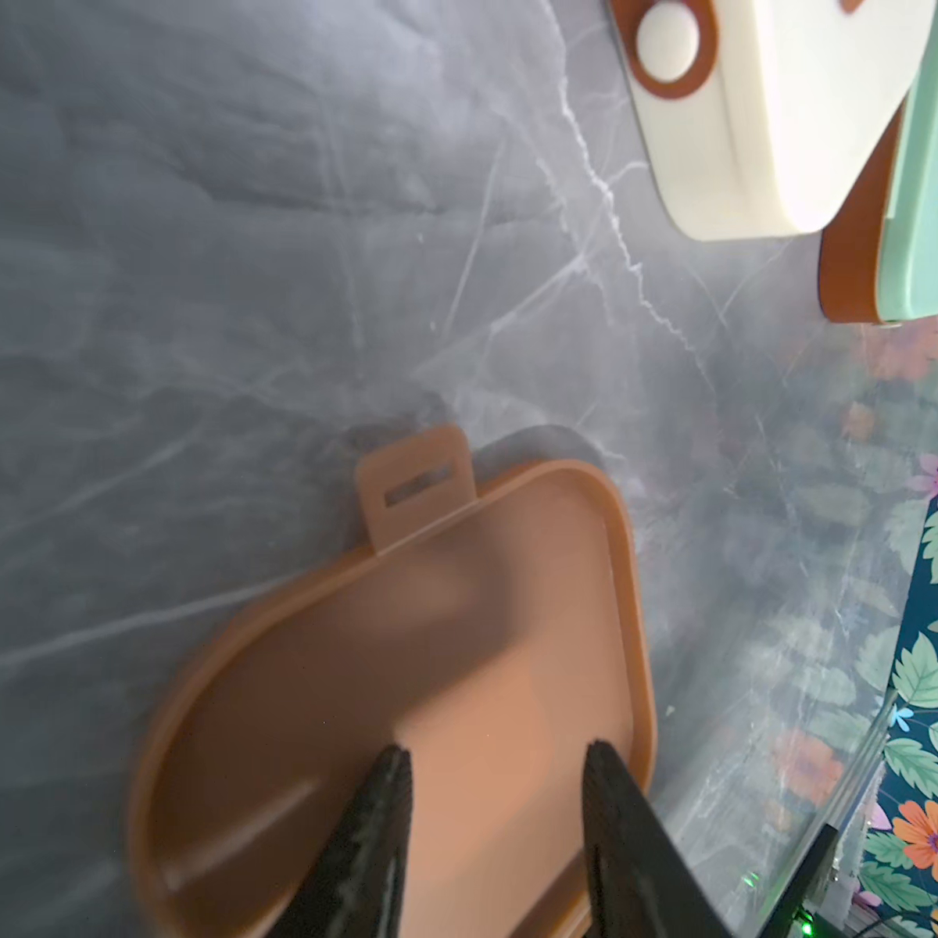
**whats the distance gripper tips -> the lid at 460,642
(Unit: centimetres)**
2 centimeters

